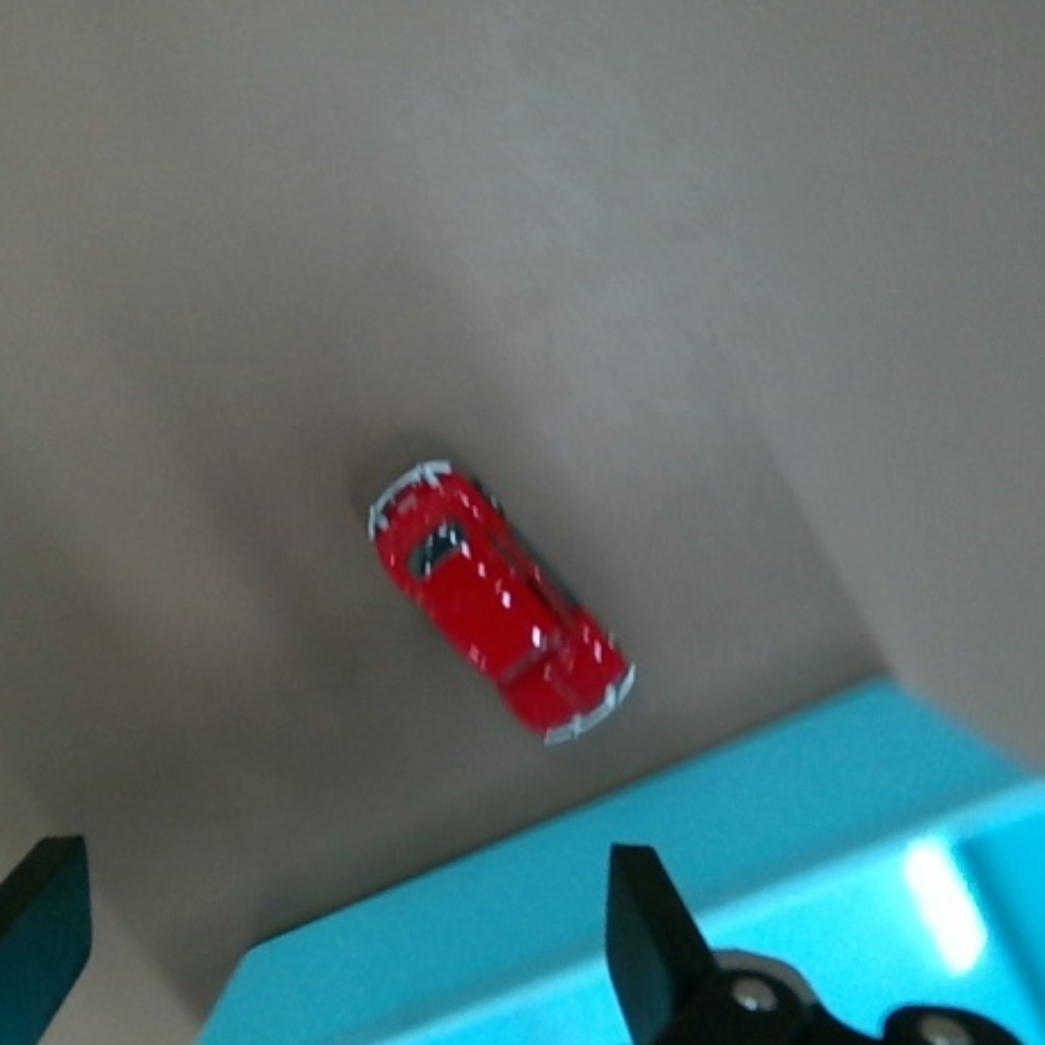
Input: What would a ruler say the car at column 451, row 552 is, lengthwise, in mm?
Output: ~115 millimetres
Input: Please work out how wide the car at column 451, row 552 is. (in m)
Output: ~0.044 metres
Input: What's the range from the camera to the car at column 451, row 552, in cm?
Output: ~30.4 centimetres
